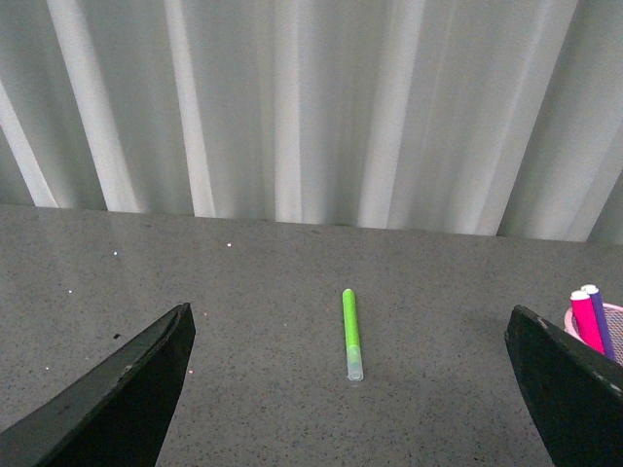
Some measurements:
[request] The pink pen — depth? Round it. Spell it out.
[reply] Thirty-three centimetres
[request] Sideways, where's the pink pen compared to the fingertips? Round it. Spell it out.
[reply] Right by twenty-two centimetres
